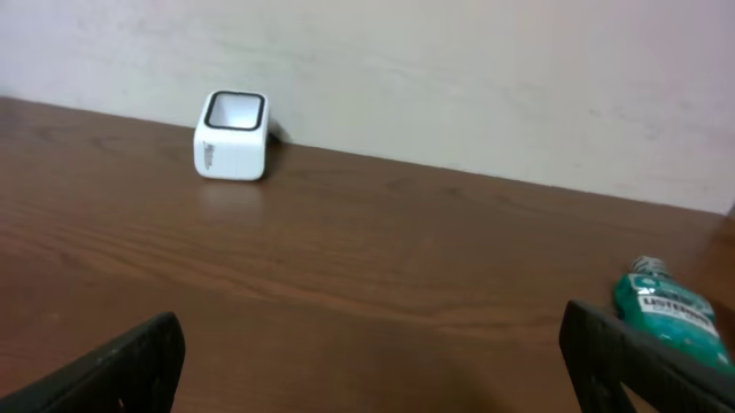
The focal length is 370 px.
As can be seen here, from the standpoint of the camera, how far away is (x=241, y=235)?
1.270 ft

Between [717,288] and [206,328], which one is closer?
[206,328]

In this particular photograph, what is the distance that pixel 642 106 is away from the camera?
20.01 inches

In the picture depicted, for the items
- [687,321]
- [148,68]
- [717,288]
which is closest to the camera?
[687,321]

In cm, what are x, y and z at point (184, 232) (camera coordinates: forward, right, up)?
(38.1, -18.5, -2.8)

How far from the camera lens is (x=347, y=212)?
1.480 feet

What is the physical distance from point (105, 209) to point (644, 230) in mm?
669

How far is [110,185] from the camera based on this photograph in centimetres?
43.6

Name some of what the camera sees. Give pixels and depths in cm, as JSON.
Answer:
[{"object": "pale wall", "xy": [461, 79], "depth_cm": 52.1}]

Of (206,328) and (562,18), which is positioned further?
(562,18)

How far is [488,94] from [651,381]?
20.21 inches

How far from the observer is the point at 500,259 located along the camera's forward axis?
16.04 inches

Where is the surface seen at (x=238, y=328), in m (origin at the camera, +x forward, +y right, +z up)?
(0.289, -0.098, -0.096)

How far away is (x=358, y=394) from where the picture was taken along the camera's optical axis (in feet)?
0.840

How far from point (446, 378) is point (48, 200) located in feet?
1.441

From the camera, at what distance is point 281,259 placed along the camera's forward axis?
363mm

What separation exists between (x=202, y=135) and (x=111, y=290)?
213mm

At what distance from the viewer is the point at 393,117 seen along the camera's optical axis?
1.840 feet
